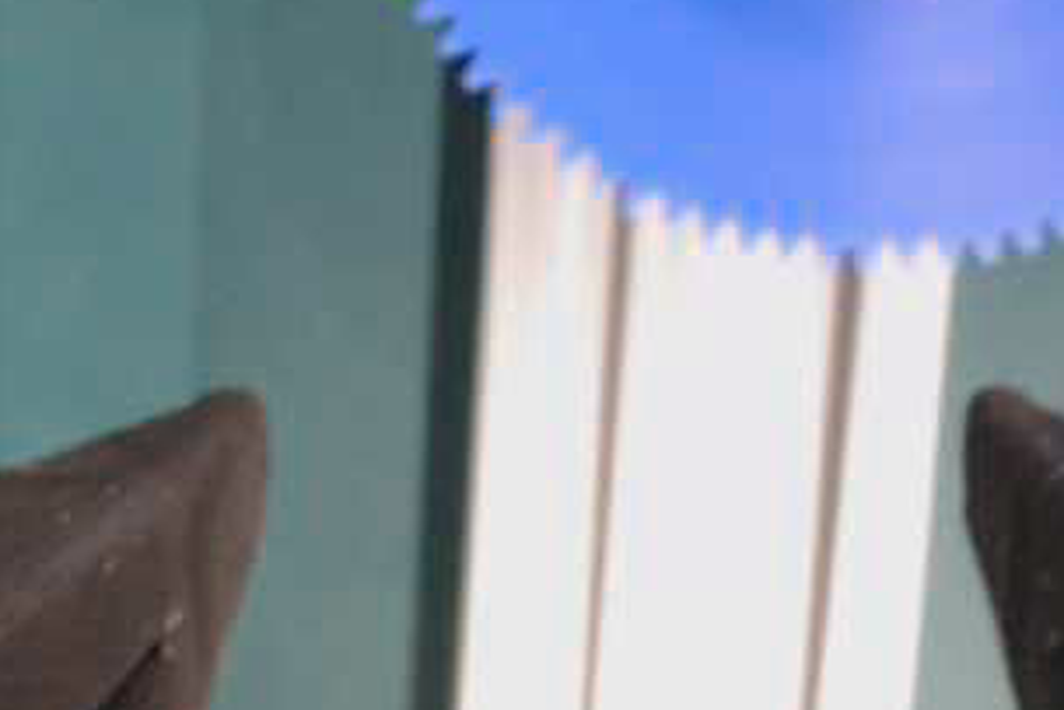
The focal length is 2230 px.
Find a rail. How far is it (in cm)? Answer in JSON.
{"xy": [677, 680], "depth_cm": 33.4}
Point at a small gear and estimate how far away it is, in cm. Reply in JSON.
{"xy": [642, 19], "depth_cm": 25.4}
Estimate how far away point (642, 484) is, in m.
0.33
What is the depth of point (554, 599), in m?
0.33
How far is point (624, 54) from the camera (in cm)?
25.5
